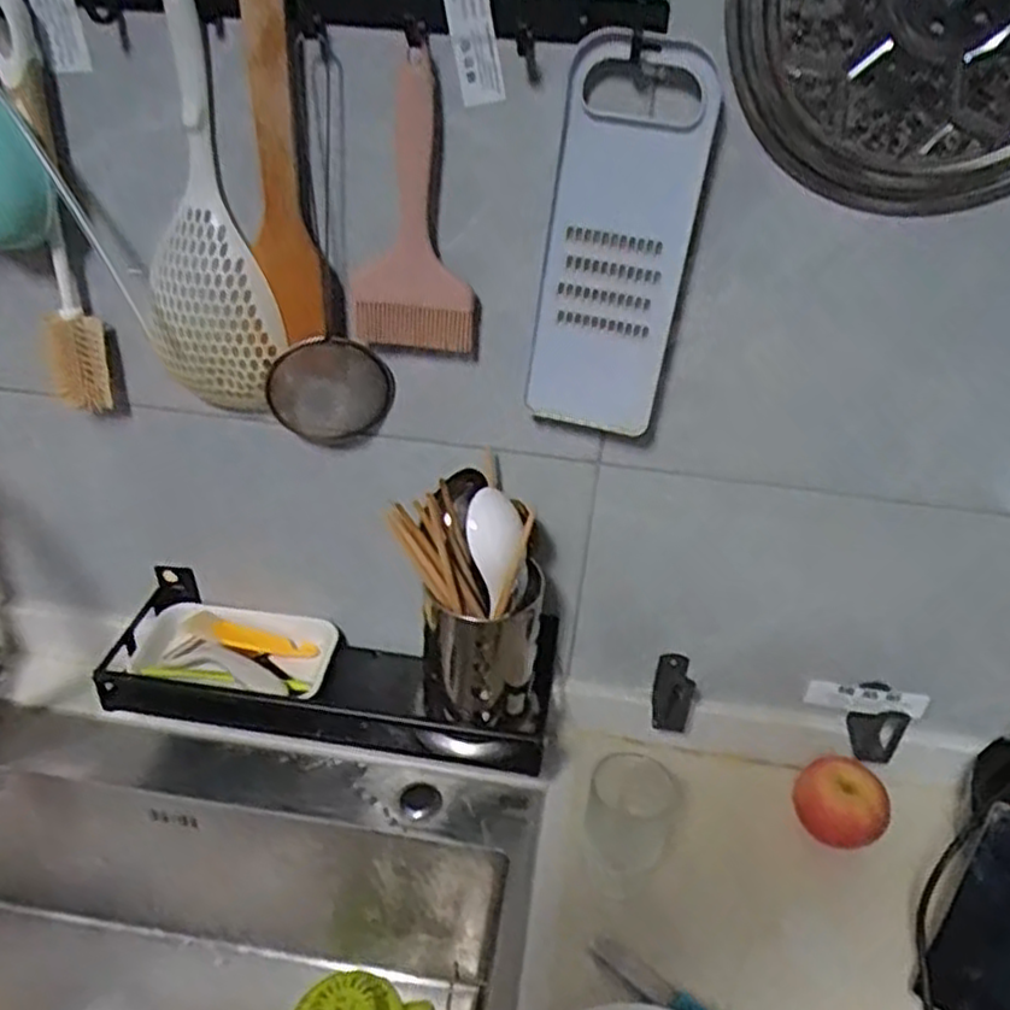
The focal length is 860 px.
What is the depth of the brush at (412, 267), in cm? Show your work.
Edges: (414, 48), (414, 351)
Physical span parallel to the image plane ≈ 22.1 cm
Span in pixels = 351 − 48 = 303 px
Distance = focal length × physical span / span in pixels = 860 × 22.1 / 303 = 62.7 cm
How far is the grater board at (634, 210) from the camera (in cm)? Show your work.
Edges: (655, 39), (586, 429)
Physical span parallel to the image plane ≈ 27.6 cm
Span in pixels = √((655 − 586)² + (429 − 39)²) = 396 px
Distance = focal length × physical span / span in pixels = 860 × 27.6 / 396 = 59.9 cm
